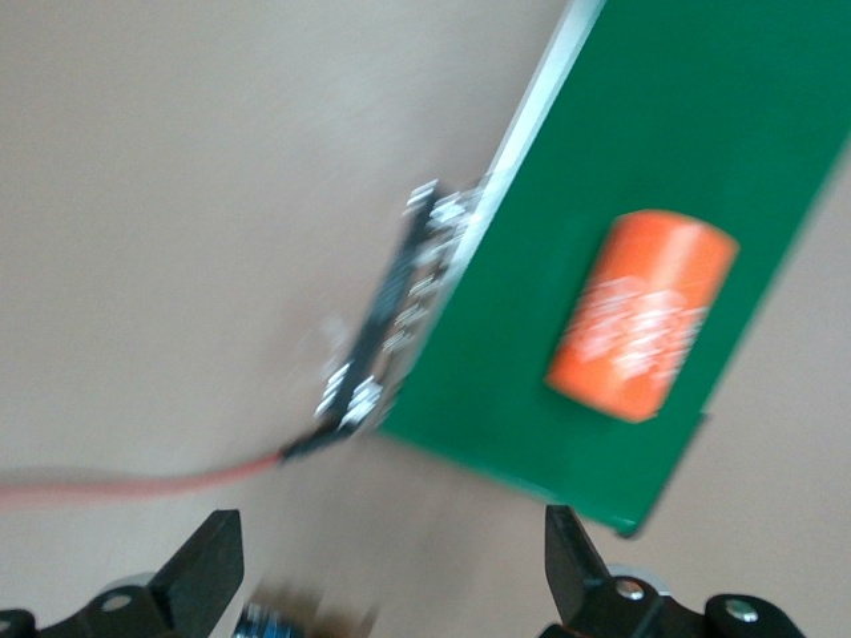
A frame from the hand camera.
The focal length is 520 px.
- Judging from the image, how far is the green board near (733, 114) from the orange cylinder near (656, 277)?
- 9.1 cm
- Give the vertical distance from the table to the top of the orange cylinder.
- 9.4 cm
